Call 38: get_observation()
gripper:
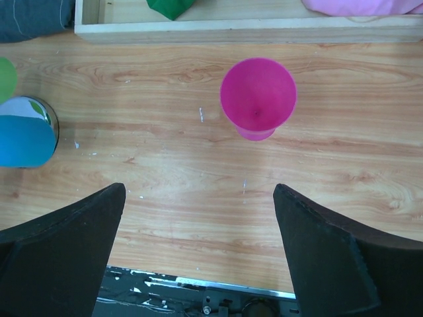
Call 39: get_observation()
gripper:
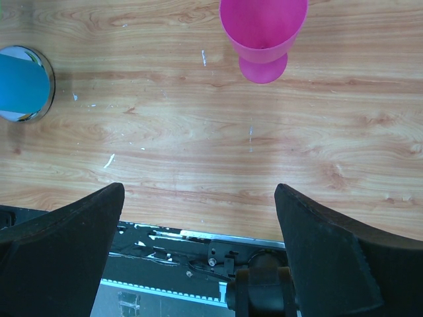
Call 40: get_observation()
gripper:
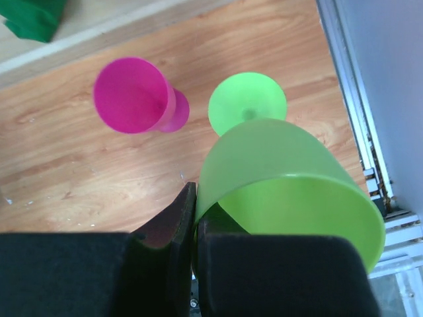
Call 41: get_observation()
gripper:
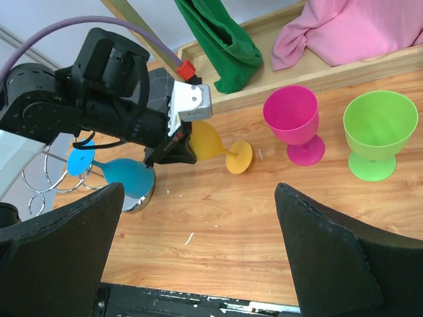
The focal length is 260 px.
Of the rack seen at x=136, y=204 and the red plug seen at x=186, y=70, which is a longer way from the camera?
the rack
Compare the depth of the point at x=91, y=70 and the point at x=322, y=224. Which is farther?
the point at x=91, y=70
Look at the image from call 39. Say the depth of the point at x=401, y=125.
about 0.371 m
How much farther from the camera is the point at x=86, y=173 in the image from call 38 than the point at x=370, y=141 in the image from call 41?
0.081 m
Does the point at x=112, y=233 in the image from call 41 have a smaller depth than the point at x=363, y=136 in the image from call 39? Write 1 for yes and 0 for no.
1
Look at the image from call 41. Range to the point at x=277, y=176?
about 0.539 m
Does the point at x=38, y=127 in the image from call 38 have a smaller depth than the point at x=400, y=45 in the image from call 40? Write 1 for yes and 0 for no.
0
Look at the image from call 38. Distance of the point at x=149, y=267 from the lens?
about 0.473 m
